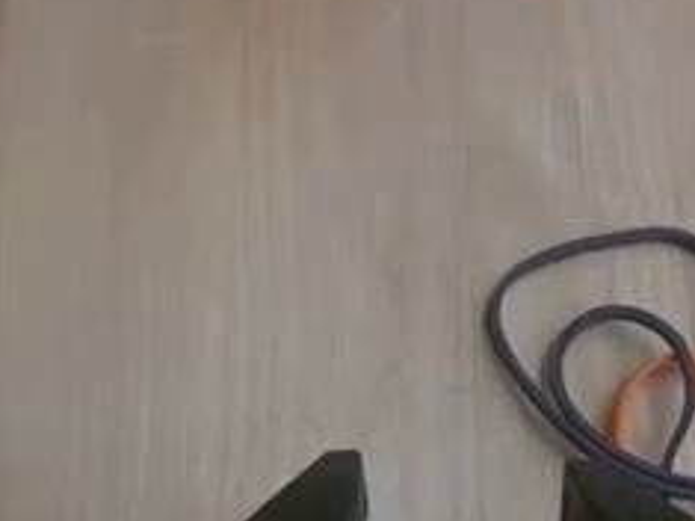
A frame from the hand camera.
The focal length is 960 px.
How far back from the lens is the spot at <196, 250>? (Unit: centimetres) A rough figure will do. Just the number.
18

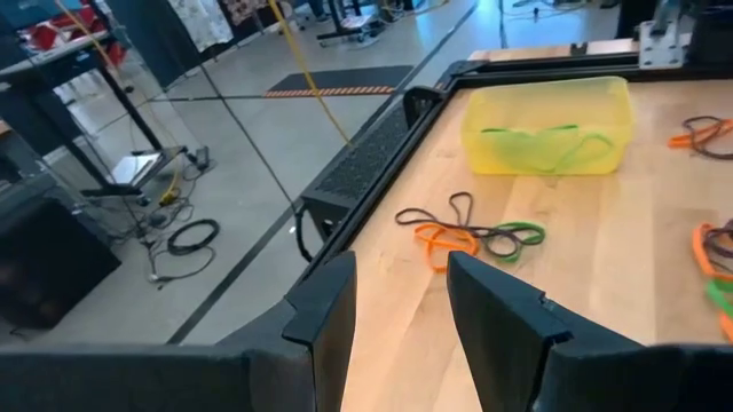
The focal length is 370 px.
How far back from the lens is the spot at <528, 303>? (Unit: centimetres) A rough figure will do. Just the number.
7

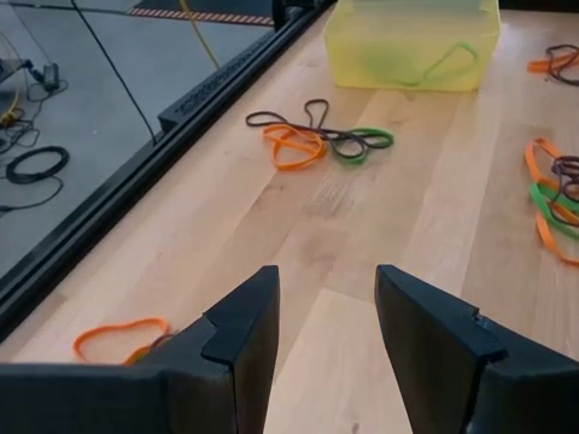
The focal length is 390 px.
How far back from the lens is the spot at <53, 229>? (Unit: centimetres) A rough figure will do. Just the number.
163

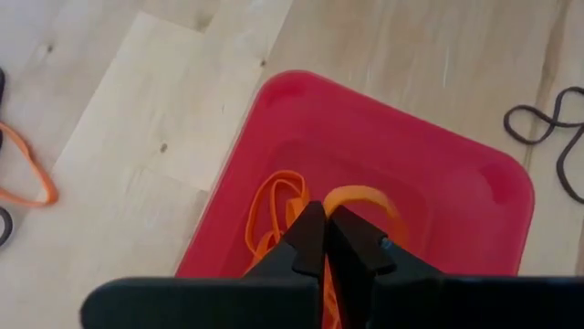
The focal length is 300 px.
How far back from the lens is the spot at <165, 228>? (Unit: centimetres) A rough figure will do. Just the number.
18

